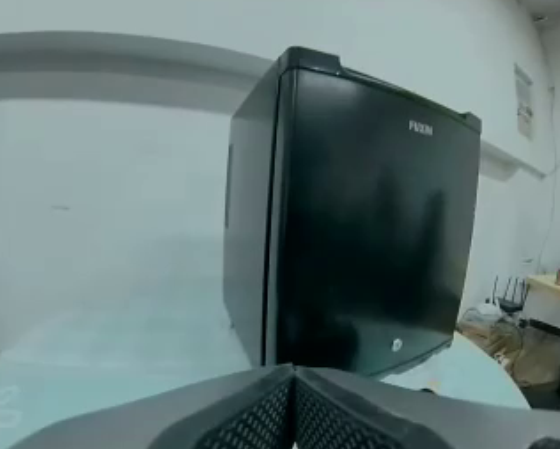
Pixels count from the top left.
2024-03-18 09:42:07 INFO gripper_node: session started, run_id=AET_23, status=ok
### Please give distance of the cabinet at x=353, y=226 from the spot at x=321, y=32. Answer in centimeters. A rough figure will do.
80 centimeters

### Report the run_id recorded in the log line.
The run_id is AET_23.

### Is the spot at x=532, y=141 or the spot at x=321, y=32 the nearer one?
The spot at x=321, y=32

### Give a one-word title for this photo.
Fridge

### Which has the larger depth value, the cabinet at x=353, y=226 or the spot at x=89, y=192?
The spot at x=89, y=192

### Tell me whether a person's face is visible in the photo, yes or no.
No, there isn't one.

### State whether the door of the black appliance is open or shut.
It is shut.

